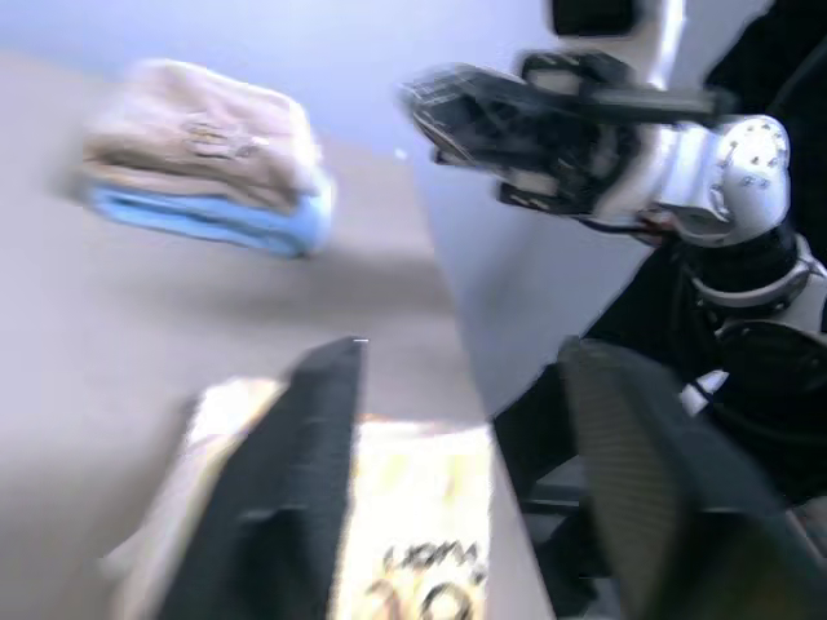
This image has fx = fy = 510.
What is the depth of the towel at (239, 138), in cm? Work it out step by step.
True size ≈ 15.4 cm
Endpoints: (99, 115), (319, 151)
Apparent size = √((319 - 99)² + (151 - 115)²) = 223 px
Distance from the camera = focal length · true size / apparent size = 510 · 15.4 / 223 = 35.2 cm
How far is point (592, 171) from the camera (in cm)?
20.8
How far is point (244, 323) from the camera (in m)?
0.331
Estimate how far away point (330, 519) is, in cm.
7.2
